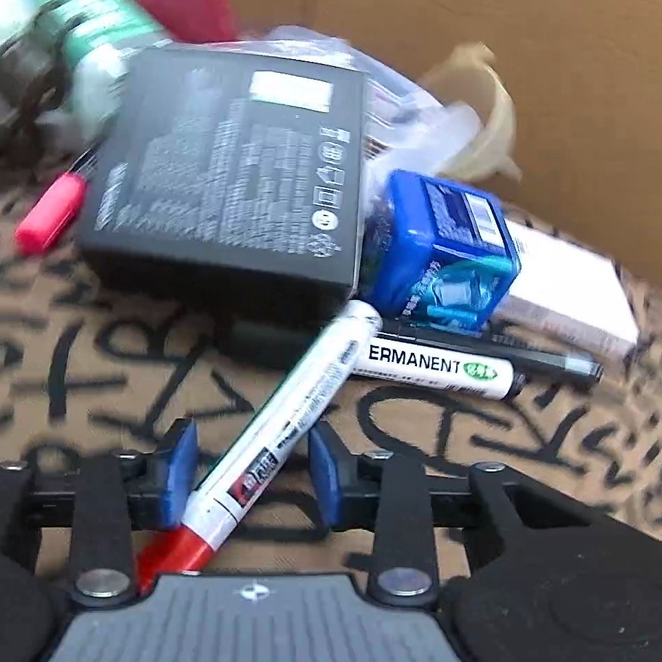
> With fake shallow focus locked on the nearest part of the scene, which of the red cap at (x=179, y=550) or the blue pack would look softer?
the blue pack
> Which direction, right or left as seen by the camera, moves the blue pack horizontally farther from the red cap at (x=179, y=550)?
right
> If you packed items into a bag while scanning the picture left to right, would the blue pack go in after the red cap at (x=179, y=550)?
yes
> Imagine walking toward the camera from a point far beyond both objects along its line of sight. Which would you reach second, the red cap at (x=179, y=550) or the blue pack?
the red cap
